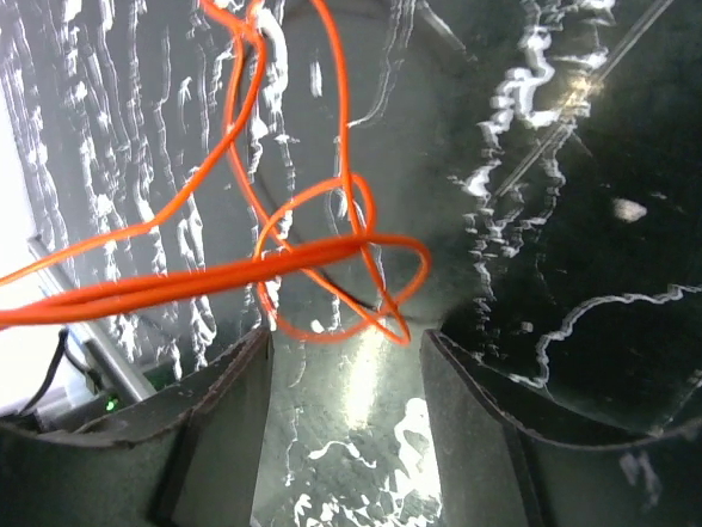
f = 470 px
For this image, determine the depth of the surface at x=100, y=365. Give it in centimetres. 47.2 cm
For this image, determine the depth of the surface at x=57, y=290. Give it in centimetres. 56.5 cm
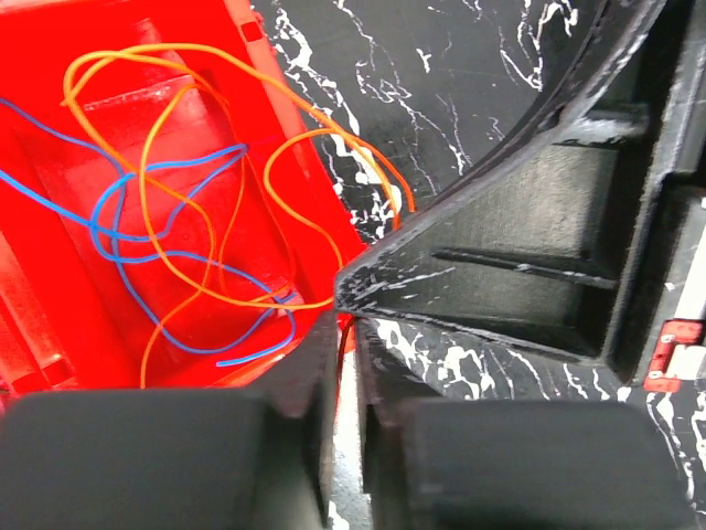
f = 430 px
For this image, determine the depth of the surface at x=344, y=214. Give it in centimetres. 17.6 cm
For this image, determine the depth of the surface at x=551, y=243. Give it in centimetres. 12.0 cm
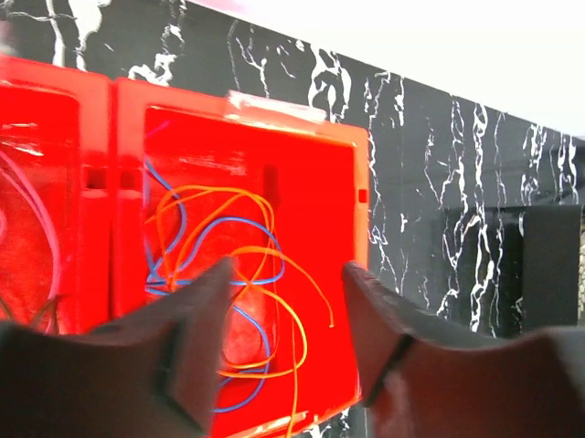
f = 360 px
For this image, determine the depth of the surface at x=492, y=300. Give it in centimetres. 40.4 cm
For this image, determine the depth of the surface at x=248, y=199. Give it in centimetres. 23.0 cm
